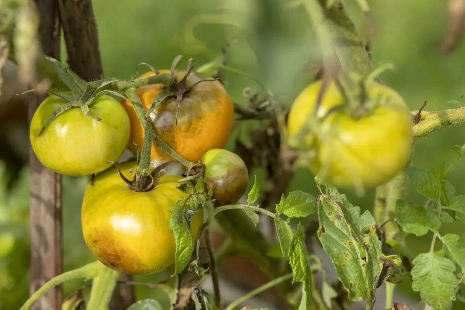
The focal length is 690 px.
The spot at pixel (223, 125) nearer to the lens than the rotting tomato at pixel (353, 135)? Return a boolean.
false
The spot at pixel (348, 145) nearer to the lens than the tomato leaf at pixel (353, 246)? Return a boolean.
true
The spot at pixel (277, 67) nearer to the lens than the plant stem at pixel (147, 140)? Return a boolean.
true
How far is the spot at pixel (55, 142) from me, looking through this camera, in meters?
approx. 0.426 meters
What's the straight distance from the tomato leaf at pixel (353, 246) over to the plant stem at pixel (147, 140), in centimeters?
approx. 15.1 centimeters
